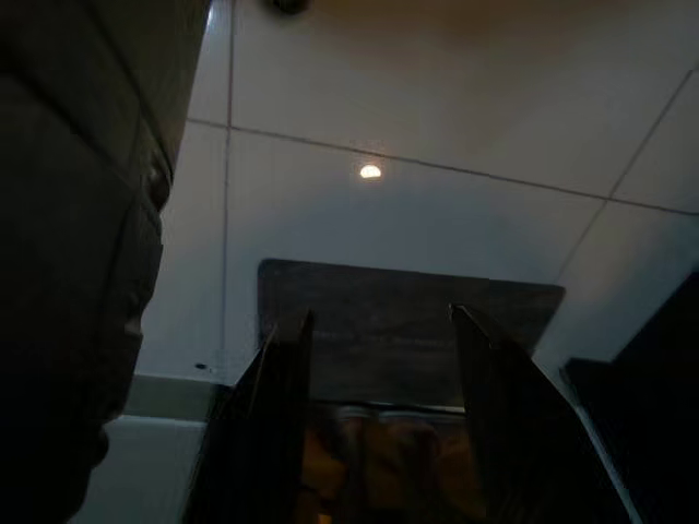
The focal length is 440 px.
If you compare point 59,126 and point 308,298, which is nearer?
point 59,126

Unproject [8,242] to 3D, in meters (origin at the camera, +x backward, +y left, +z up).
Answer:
(-0.064, 0.050, 0.002)

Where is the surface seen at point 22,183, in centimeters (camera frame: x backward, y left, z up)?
(-6.5, 4.9, 1.1)

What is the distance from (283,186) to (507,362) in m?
0.569

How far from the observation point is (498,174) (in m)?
0.611

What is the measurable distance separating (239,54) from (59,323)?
1.722 ft

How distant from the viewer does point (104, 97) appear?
80 millimetres

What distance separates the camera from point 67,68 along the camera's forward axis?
6.9 cm

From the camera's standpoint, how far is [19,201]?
0.215 feet

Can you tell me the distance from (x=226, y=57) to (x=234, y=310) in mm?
427

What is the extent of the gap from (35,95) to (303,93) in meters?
0.517

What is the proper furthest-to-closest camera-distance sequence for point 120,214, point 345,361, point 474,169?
1. point 345,361
2. point 474,169
3. point 120,214

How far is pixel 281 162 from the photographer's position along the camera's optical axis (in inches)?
23.85

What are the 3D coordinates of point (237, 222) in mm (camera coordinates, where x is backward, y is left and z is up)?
(-675, 171, 51)

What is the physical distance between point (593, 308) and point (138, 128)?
84.4 cm

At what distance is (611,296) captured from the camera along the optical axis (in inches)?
30.33

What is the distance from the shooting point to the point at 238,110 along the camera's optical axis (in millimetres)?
568

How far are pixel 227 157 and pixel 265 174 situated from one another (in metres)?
0.056

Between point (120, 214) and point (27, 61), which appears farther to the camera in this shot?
point (120, 214)

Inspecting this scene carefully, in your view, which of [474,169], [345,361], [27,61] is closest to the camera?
[27,61]

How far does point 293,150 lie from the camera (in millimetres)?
594

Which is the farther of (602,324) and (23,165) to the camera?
(602,324)

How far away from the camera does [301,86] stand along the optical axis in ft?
1.791
